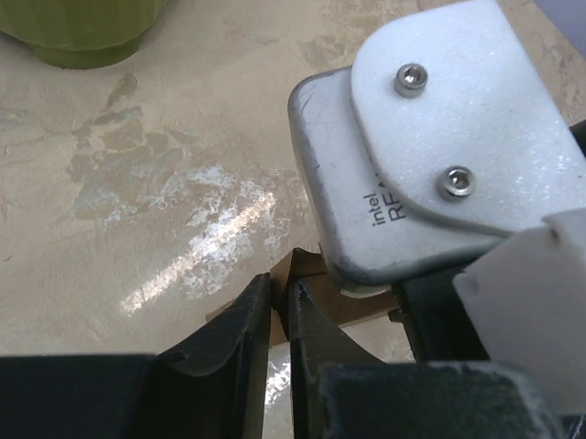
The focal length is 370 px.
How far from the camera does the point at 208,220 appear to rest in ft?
0.846

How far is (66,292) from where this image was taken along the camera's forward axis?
8.53 inches

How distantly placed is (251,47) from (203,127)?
3.71 inches

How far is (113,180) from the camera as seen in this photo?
0.807 ft

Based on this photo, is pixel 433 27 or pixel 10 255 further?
pixel 10 255

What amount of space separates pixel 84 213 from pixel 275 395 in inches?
6.58

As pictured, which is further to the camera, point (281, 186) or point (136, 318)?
point (281, 186)

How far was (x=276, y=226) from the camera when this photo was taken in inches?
10.75

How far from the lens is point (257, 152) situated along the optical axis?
288mm

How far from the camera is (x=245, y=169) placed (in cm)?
27.9

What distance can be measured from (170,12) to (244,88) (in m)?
0.086

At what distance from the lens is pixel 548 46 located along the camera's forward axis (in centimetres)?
48.2

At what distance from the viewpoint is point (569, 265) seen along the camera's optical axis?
0.036 m

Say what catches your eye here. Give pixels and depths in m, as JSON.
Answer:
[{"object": "paper box", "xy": [309, 264], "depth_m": 0.142}]

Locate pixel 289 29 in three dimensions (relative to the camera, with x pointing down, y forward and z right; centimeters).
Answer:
(-17.3, 33.9, -0.3)

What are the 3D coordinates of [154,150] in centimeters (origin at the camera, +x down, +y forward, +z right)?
(-4.8, 26.2, -9.7)

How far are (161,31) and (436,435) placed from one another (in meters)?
0.334

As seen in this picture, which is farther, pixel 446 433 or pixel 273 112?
pixel 273 112
